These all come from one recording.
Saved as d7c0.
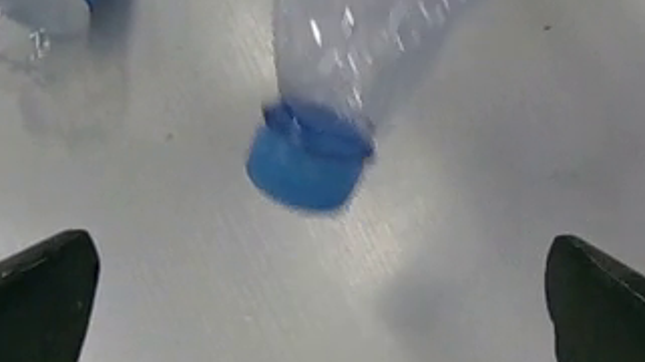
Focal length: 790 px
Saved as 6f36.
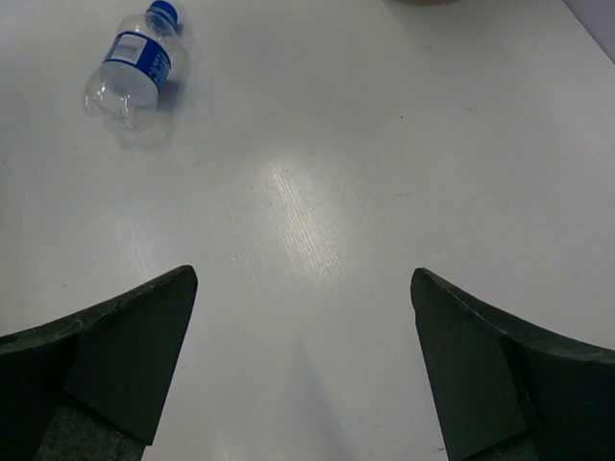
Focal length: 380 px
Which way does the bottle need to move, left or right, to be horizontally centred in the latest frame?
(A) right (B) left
A
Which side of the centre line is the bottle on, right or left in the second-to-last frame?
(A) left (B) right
A
